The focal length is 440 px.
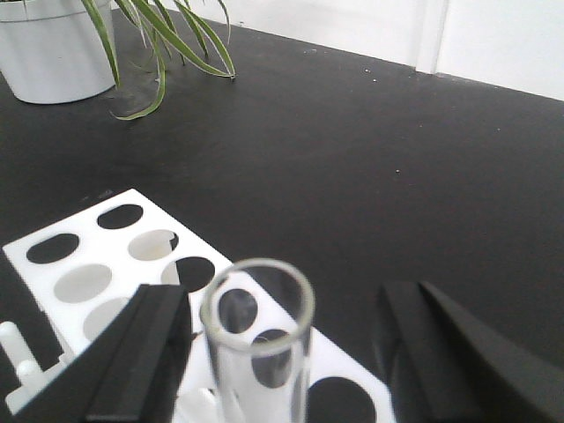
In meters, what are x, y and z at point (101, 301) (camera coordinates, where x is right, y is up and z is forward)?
(-0.078, -0.045, 0.188)

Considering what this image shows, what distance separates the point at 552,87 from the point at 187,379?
58.9cm

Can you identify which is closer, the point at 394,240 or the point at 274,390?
the point at 274,390

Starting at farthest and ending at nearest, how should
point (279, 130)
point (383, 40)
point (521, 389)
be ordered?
point (383, 40) → point (279, 130) → point (521, 389)

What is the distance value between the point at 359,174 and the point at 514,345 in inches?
14.20

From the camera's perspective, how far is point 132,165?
45.9 cm

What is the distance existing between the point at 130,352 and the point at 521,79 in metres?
0.630

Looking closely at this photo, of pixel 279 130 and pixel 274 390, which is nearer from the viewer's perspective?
pixel 274 390

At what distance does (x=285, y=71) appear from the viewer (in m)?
0.669

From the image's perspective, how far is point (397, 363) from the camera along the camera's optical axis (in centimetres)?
9.1

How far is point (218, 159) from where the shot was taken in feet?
1.526

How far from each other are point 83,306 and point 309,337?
0.129m

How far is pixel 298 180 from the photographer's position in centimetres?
43.0

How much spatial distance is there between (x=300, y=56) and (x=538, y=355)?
1.890 feet

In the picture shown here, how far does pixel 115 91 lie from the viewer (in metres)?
0.619

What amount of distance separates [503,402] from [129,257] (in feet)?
0.585

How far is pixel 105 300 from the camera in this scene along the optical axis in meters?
0.189

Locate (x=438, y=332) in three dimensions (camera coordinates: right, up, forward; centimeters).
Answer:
(3.2, -2.8, 9.0)

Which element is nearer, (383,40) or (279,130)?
(279,130)

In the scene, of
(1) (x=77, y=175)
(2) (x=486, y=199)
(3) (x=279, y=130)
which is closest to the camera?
(2) (x=486, y=199)

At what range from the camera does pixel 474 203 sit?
393 mm

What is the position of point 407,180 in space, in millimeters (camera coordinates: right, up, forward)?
(122, 17, 425)

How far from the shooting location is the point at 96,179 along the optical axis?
438 millimetres
